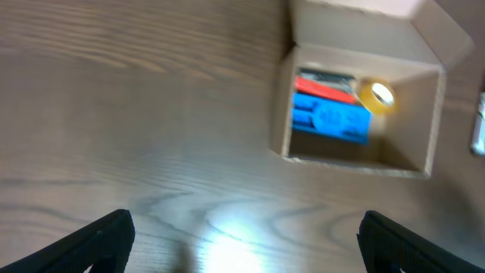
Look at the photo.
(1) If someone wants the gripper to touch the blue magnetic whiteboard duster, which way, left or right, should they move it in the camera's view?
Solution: right
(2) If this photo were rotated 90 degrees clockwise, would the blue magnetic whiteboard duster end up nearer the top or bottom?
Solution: bottom
